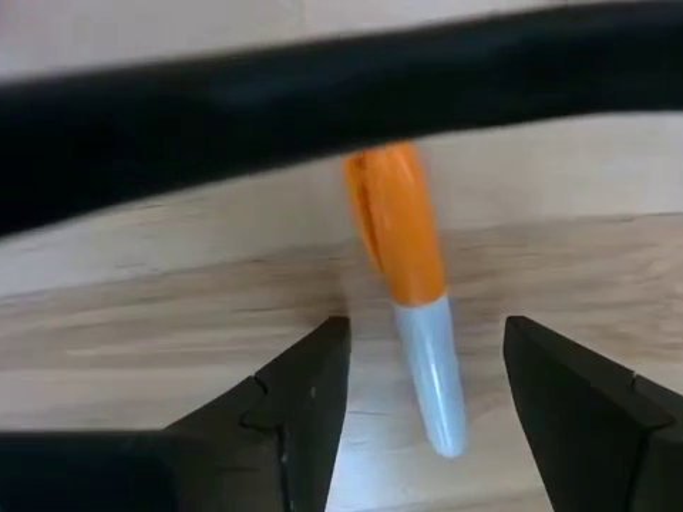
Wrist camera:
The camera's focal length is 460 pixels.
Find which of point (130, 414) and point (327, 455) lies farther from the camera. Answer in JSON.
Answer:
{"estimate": "point (130, 414)"}
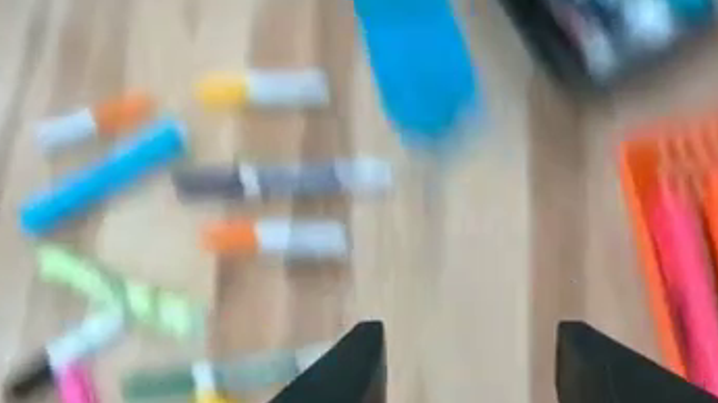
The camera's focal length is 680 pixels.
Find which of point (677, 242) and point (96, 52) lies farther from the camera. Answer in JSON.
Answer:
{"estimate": "point (96, 52)"}
